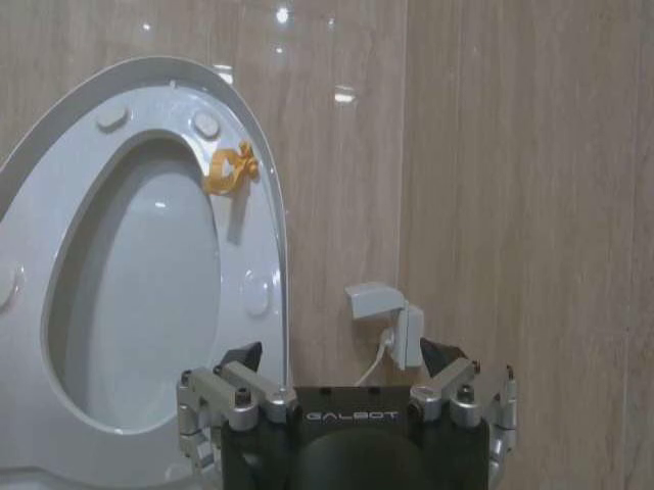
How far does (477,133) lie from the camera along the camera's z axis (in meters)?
0.586

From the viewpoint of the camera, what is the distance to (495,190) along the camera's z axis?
0.528m

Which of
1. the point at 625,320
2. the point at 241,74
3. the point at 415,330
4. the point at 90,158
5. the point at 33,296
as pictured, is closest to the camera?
the point at 625,320

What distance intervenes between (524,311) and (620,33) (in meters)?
0.258

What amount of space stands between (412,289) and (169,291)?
0.526m

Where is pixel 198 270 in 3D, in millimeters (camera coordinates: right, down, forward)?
(-193, 22, 482)

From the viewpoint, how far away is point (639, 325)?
0.306 meters

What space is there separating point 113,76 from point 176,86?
0.091 metres

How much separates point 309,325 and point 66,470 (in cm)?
46.3

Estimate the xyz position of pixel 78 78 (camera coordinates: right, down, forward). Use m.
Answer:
(-0.547, -0.279, 0.709)

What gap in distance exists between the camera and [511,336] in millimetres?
471

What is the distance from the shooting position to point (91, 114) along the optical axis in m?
0.460

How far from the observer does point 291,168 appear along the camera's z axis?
76.5 centimetres

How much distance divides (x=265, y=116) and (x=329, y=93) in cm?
16.0

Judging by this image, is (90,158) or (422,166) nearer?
(90,158)

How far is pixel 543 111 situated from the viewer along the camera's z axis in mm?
439

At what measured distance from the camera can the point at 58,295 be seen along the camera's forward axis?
406mm

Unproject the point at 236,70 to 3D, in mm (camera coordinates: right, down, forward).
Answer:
(-218, -310, 761)

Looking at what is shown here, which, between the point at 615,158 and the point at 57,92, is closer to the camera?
the point at 615,158

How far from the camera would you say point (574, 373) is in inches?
14.55

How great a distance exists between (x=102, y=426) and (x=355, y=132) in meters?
0.644

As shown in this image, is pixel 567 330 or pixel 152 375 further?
pixel 152 375

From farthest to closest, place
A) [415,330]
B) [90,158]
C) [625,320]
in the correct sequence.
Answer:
[415,330] > [90,158] > [625,320]
